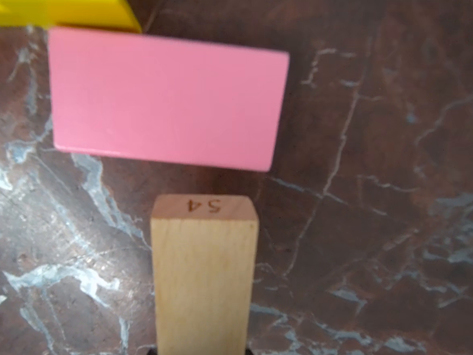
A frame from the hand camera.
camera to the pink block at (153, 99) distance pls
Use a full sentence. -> The z-distance from the camera to the pink block at (153, 99) is 7.1 centimetres.
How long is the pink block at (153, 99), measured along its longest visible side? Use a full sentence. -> Judging from the image, the pink block at (153, 99) is about 6.0 centimetres long.
